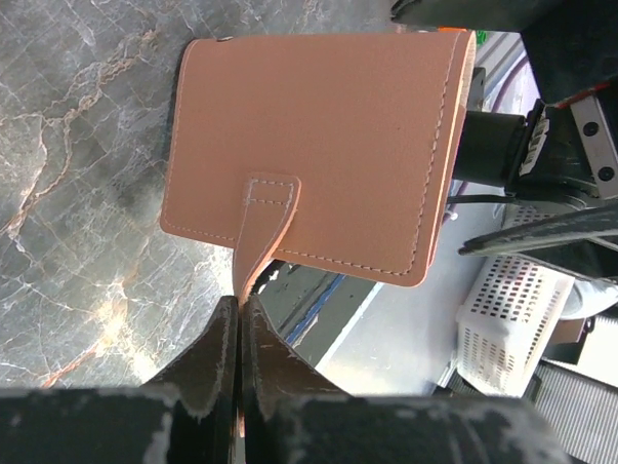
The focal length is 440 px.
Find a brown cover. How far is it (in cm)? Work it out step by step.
Pixel: (330, 110)
Endpoints: (294, 261), (331, 34)
Apparent span = sqrt((331 - 294)^2 + (261 - 34)^2) = 230 px
True span: about 7.4 cm
Depth = focal length * true span / apparent span = 440 * 7.4 / 230 = 14.2 cm
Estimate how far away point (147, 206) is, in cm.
18.5
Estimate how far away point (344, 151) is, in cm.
13.6
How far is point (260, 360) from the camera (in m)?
0.089
